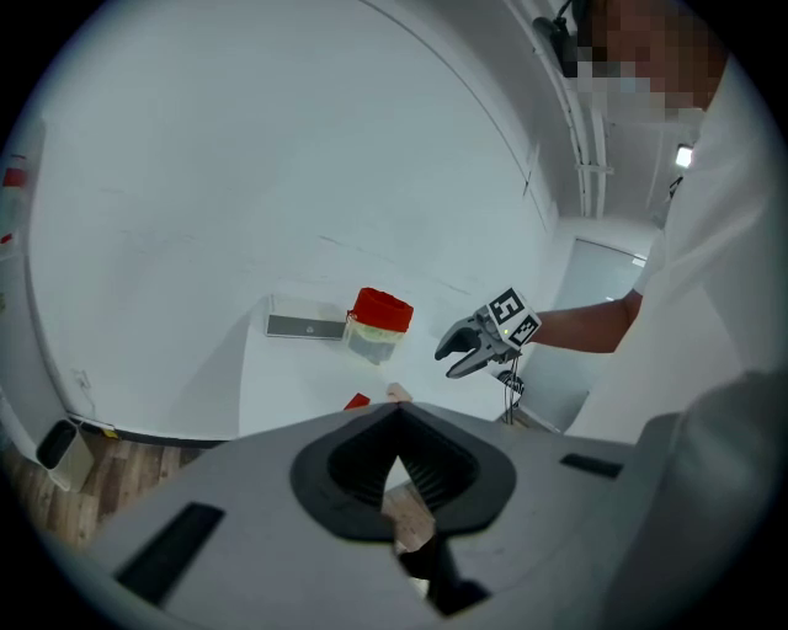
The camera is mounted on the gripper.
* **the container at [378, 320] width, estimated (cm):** 17.2
